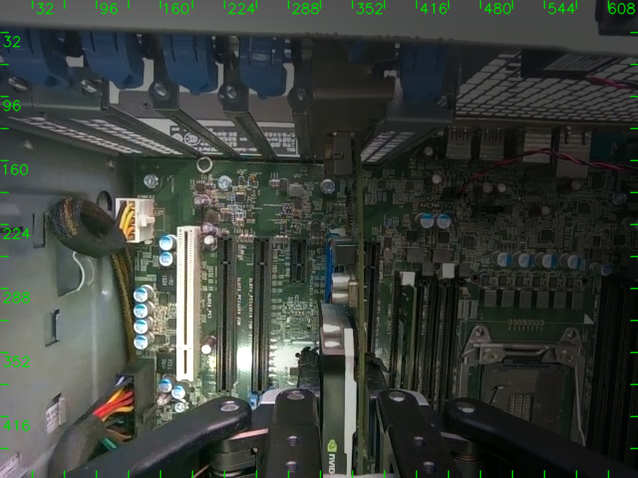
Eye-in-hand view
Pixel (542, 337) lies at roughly 9.1 inches from the camera.
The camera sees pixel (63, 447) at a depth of 6.6 inches.
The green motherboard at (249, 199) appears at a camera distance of 8.8 inches.
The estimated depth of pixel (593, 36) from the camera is 2.9 inches.
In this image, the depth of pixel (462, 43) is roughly 2.9 inches.
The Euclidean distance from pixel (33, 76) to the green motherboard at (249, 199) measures 5.0 inches.
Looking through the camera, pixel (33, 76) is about 4.1 inches away.
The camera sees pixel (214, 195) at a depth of 8.8 inches.
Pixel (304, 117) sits 4.9 inches from the camera.
